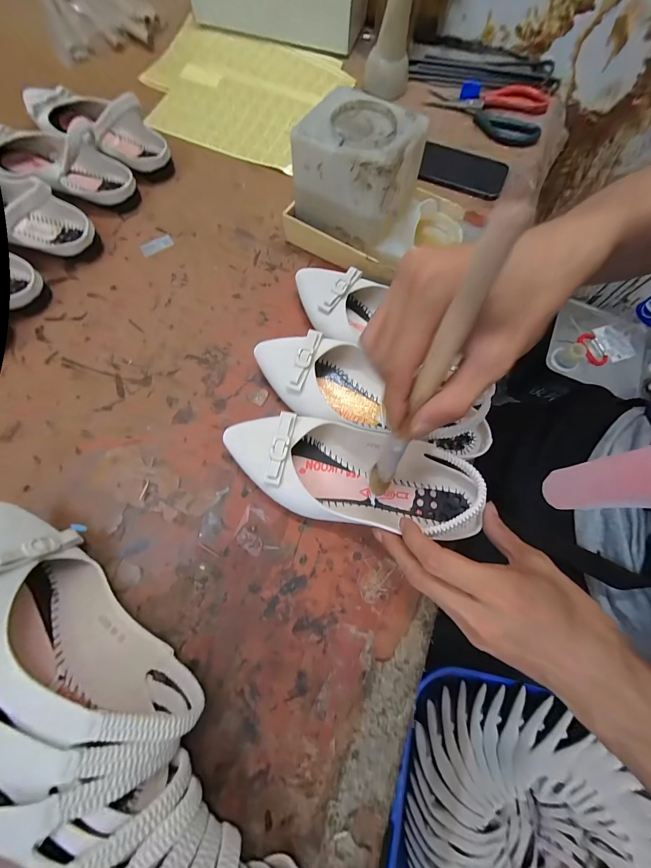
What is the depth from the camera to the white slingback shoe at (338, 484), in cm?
28.7
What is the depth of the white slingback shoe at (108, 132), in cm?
42.9
